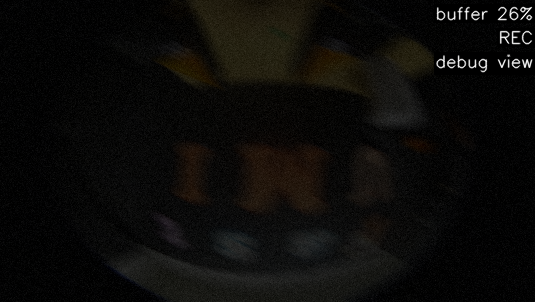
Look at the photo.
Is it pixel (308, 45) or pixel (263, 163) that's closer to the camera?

pixel (308, 45)

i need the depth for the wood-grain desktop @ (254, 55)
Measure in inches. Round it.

18

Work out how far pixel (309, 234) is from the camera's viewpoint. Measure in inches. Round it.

23

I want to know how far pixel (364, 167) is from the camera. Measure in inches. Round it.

22

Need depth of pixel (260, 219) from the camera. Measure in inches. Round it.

23

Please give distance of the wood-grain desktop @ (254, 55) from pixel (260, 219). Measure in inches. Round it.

32

